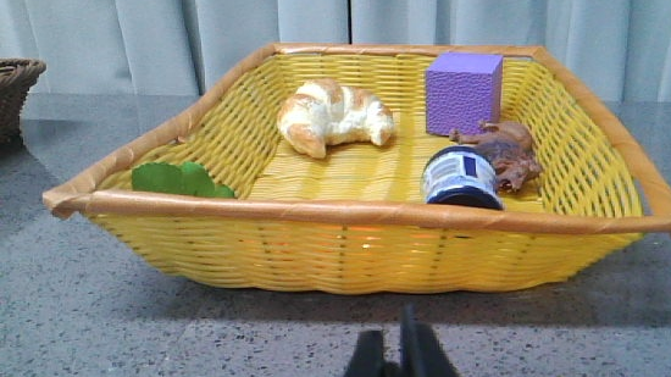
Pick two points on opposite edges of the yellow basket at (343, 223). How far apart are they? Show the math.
Real size ~ 29.0 cm
Opposite edges: (92, 166), (658, 172)
Size in the image = sqrt((658 - 92)**2 + (172 - 166)**2) = 566 px
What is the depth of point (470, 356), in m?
0.27
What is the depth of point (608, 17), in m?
0.70
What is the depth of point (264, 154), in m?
0.50
